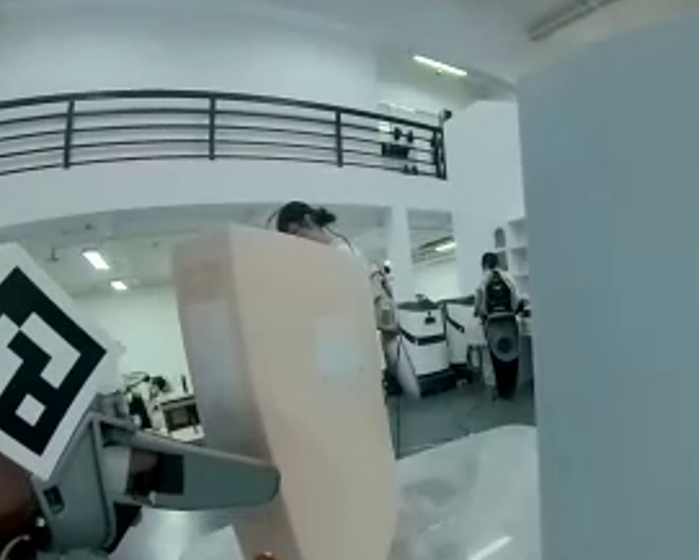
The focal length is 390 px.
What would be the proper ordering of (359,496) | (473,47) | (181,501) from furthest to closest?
(473,47) → (359,496) → (181,501)

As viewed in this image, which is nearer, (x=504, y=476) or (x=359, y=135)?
(x=504, y=476)

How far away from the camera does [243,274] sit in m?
0.265

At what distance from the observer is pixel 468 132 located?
5047 millimetres

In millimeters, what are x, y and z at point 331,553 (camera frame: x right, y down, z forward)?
(-28, 210, 268)

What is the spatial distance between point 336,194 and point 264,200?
0.849 m

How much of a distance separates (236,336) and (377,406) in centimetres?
24.4

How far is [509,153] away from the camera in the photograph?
14.186 ft

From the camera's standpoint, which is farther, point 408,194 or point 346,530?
point 408,194

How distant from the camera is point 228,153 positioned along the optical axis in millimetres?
4647

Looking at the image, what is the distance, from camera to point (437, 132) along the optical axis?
573.8cm

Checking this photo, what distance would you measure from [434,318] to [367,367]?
4023 millimetres

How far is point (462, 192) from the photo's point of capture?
5084 millimetres

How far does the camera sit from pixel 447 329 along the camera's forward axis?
450.7 cm

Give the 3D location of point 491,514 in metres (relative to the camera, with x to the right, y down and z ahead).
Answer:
(0.158, 0.284, 0.391)

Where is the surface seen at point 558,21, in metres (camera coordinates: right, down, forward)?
(3.199, -4.777, 5.870)

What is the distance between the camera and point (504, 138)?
4.418m

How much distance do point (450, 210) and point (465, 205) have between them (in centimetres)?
35.1

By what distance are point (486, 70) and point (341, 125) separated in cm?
308.5

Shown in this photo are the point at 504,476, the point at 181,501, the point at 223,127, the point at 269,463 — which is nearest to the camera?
the point at 181,501

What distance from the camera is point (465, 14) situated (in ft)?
20.093

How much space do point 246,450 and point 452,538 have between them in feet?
0.900

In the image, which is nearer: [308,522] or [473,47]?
[308,522]
